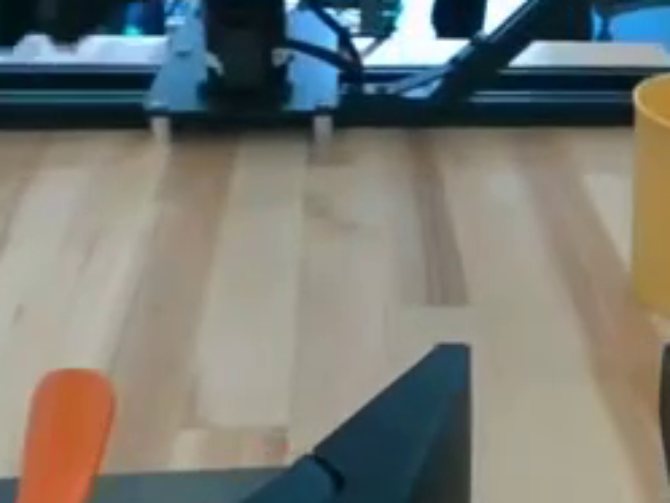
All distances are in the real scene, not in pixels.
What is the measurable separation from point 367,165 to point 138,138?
0.511 ft

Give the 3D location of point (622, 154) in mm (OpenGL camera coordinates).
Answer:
(197, 67, -575)

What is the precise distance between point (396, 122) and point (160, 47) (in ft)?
0.762

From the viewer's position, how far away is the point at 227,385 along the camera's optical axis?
1.299 ft

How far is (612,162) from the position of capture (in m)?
0.563

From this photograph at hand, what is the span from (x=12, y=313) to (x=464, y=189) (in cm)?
25.8

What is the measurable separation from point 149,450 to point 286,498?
31.0 cm

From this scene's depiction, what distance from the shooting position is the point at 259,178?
0.556m

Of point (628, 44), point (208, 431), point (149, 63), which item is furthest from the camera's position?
point (628, 44)

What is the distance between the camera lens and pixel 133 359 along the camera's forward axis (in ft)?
1.357

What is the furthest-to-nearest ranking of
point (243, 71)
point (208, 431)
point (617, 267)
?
1. point (243, 71)
2. point (617, 267)
3. point (208, 431)

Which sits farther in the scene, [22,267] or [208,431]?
[22,267]

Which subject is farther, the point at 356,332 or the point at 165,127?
the point at 165,127

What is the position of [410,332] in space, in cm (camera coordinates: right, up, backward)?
(3.7, -3.9, -42.0)

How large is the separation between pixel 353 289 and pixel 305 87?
0.689 ft

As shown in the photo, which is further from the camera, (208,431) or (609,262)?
(609,262)

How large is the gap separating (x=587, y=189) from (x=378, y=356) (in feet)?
0.686

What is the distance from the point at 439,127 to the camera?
2.012 ft

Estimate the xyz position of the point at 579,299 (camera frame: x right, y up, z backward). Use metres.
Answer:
(0.126, -0.025, -0.437)

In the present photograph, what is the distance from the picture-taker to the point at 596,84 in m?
0.642

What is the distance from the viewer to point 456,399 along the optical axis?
8.9 centimetres

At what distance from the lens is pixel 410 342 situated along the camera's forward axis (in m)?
0.414

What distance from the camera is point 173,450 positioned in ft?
1.196
